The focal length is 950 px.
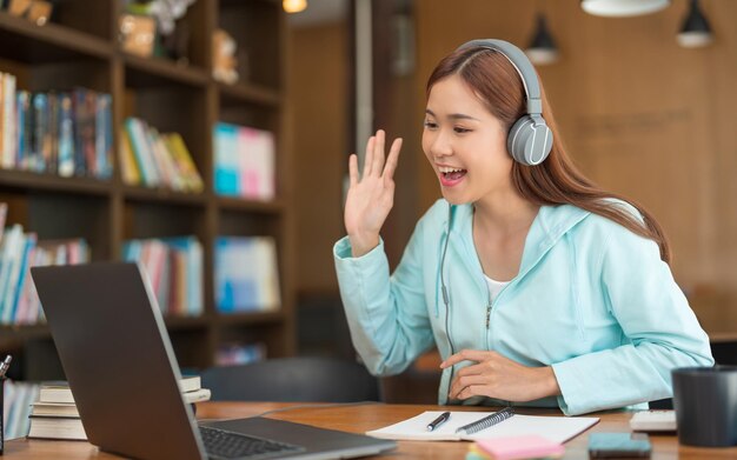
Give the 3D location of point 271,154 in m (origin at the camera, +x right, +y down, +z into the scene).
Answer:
(-0.42, -0.33, 4.13)

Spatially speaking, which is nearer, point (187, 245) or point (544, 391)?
point (544, 391)

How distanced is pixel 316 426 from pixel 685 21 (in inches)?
179

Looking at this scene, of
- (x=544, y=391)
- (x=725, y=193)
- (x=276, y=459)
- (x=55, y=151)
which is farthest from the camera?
(x=725, y=193)

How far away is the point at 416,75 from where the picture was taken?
6207 mm

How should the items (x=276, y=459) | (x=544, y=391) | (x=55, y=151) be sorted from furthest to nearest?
1. (x=55, y=151)
2. (x=544, y=391)
3. (x=276, y=459)

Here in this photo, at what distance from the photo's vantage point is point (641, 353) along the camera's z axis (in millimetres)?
1565

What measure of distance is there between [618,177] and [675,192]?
35 centimetres

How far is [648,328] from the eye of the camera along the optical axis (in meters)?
1.59

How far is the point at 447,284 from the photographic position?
71.9 inches

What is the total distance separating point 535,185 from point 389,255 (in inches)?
79.6

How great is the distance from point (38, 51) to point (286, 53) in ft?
4.36

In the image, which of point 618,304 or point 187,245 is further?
point 187,245

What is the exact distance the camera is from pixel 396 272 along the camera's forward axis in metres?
1.98

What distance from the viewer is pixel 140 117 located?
12.3 ft

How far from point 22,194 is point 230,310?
104 cm

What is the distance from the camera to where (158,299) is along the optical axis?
137 inches

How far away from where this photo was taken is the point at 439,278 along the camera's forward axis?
1845 mm

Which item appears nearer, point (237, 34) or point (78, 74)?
point (78, 74)

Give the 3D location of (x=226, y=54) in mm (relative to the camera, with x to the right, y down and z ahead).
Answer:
(-582, -719, 3906)

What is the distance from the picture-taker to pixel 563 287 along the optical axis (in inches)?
66.2

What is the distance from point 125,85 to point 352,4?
40.1 inches

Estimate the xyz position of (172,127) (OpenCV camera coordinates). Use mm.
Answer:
(-765, -400, 3717)
